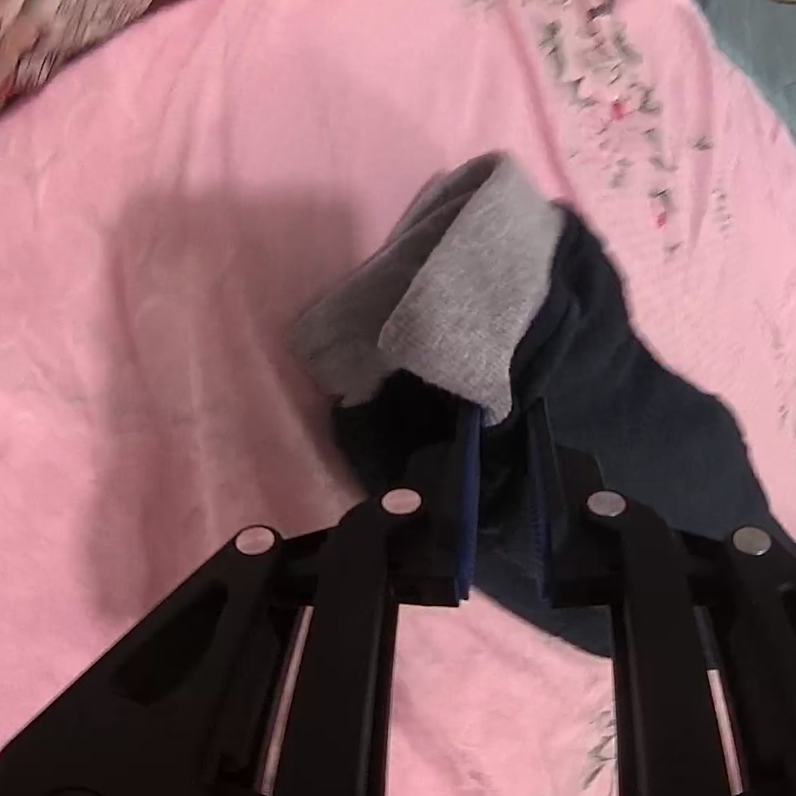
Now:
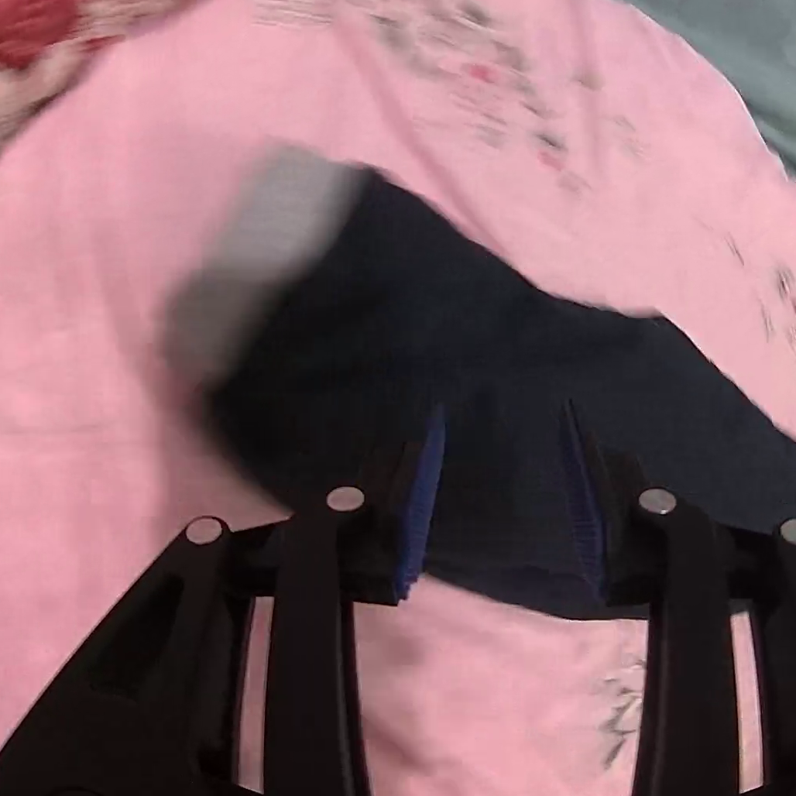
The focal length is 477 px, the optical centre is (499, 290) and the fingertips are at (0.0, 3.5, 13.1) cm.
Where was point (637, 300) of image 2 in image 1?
[699, 374]
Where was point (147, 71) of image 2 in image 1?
out of view
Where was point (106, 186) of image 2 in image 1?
[231, 122]
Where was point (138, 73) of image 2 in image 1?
out of view
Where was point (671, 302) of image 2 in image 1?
[722, 380]
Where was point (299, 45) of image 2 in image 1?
[460, 22]
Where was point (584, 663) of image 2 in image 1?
[591, 694]
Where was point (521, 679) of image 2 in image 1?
[544, 704]
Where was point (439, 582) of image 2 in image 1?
[494, 604]
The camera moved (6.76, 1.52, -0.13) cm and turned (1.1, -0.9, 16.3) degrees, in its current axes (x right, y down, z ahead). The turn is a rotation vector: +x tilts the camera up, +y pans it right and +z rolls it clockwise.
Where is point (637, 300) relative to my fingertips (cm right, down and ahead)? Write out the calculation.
Same point in image 1: (699, 374)
Lens distortion: too large to triangulate
Depth ≈ 33.8 cm
Right of the camera ≈ 10.1 cm
Down from the camera ≈ 0.7 cm
From the fingertips = (right, down, depth) − fingertips = (10.1, 0.7, 33.8) − (0.0, 3.5, 13.1) = (10.1, -2.8, 20.7) cm
Would the fingertips close on that exact spot? no
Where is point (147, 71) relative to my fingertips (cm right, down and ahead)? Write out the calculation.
Same point in image 1: out of view, so can't triangulate
Depth ≈ 19.3 cm
Right of the camera ≈ -19.9 cm
Down from the camera ≈ -12.3 cm
From the fingertips = (right, down, depth) − fingertips = (-19.9, -12.3, 19.3) − (0.0, 3.5, 13.1) = (-19.9, -15.8, 6.2) cm
Would the fingertips close on that exact spot? no
